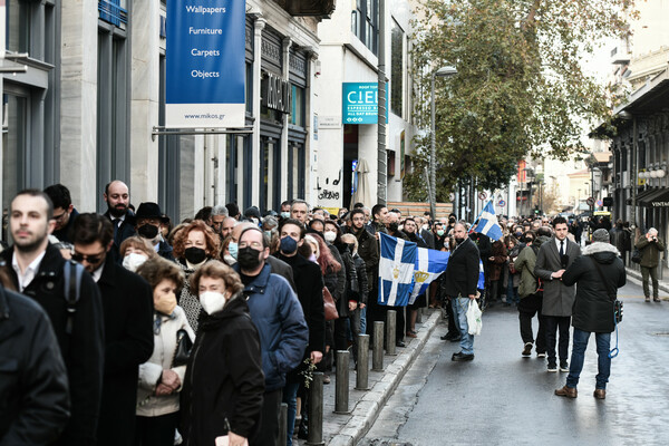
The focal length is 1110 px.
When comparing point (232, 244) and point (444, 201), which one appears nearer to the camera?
point (232, 244)

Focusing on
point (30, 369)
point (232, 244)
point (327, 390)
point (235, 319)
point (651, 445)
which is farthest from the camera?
point (327, 390)

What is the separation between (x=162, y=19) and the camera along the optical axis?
16.7 meters

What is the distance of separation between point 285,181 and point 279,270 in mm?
19422

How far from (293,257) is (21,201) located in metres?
4.64

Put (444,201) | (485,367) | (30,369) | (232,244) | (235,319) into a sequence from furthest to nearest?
(444,201)
(485,367)
(232,244)
(235,319)
(30,369)

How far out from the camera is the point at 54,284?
4406 mm

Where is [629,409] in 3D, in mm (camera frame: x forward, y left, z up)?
(11344, -3027, -1917)

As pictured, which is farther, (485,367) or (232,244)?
(485,367)

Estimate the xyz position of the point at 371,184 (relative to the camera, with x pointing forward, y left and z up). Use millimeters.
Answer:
(40375, -1365, 1405)

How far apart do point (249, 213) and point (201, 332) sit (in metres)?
9.00

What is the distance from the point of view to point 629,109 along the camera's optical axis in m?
48.7

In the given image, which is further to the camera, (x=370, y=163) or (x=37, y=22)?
(x=370, y=163)

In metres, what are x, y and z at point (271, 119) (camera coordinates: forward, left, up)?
(24.92, 1.42, 2.33)

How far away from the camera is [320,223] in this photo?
1209cm

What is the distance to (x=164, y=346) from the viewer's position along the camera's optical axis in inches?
239

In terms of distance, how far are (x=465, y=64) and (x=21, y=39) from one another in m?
34.3

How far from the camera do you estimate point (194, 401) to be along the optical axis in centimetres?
574

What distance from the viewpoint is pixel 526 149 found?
149ft

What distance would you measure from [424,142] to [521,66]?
5.76 metres

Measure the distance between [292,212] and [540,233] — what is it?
7.66 meters

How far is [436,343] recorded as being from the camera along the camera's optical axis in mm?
17453

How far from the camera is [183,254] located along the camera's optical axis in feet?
27.1
